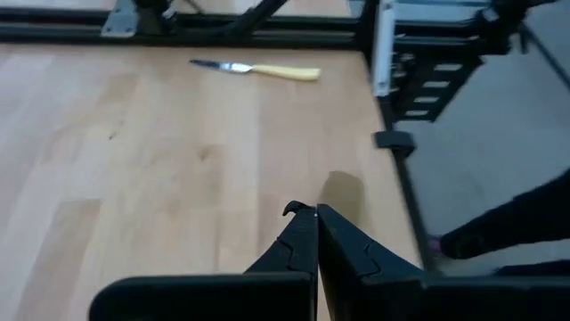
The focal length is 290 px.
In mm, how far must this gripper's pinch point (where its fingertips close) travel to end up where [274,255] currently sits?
44

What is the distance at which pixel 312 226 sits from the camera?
8.3 cm

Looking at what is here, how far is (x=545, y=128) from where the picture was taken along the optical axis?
5.327 ft

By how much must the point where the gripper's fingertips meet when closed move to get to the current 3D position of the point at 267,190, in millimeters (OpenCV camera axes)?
(-35, 15, 257)

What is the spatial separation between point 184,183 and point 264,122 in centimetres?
14.1

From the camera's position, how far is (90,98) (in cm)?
42.8

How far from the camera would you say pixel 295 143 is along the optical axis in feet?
1.34

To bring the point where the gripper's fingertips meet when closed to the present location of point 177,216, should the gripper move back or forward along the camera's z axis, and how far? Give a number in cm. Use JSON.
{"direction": "forward", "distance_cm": 23.3}

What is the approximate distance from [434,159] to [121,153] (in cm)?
145.5

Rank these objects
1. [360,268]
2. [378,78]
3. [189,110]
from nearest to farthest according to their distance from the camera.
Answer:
[360,268], [189,110], [378,78]

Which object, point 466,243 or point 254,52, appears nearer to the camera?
point 254,52

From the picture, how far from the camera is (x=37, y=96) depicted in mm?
423

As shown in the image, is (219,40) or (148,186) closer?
(148,186)

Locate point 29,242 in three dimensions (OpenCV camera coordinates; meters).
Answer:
(-0.285, 0.087, 0.316)

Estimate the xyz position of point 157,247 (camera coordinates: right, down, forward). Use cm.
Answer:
(-14.6, 9.4, 32.2)

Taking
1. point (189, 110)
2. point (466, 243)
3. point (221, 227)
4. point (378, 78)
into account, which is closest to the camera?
point (221, 227)

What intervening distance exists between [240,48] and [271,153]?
0.23m

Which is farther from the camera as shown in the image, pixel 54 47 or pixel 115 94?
pixel 54 47

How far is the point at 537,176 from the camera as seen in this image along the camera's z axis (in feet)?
4.75

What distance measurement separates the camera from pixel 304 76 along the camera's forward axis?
0.47 m

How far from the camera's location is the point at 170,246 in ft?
1.06

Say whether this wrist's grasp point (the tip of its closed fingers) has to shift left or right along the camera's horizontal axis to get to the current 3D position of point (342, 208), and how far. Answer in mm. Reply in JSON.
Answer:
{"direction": "right", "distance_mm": 51}

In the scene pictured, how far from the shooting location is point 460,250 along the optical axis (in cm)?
113.4

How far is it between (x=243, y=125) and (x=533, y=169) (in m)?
1.69

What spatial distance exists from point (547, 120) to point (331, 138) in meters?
1.92

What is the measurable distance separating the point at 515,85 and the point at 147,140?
7.266ft

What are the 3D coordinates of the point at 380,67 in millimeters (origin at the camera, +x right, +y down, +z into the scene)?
(151, -155, 464)
